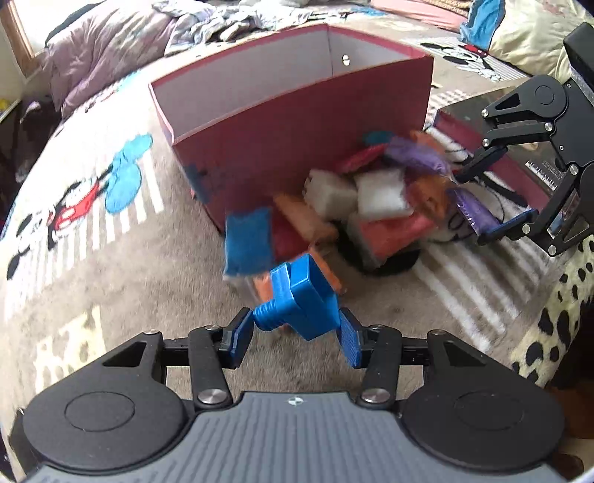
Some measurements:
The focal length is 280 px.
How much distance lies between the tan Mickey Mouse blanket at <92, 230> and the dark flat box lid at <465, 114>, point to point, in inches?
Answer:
Roughly 20 inches.
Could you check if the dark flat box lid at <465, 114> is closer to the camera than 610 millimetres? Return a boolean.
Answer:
True
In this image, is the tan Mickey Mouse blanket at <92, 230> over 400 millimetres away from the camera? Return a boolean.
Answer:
False
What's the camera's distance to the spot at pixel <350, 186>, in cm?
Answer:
Roughly 22 centimetres.
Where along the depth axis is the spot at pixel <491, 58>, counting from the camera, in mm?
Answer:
Roughly 491 millimetres.
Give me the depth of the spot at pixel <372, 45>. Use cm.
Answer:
Roughly 28 centimetres.
